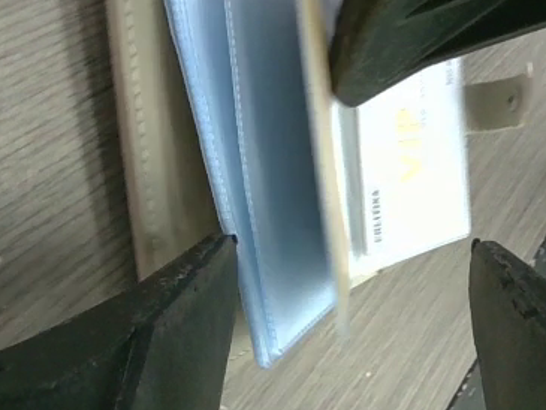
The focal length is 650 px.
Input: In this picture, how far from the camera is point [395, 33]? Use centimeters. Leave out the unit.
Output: 17.4
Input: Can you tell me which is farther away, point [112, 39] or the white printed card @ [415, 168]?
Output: white printed card @ [415, 168]
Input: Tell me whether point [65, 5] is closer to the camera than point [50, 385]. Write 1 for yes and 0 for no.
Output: 0
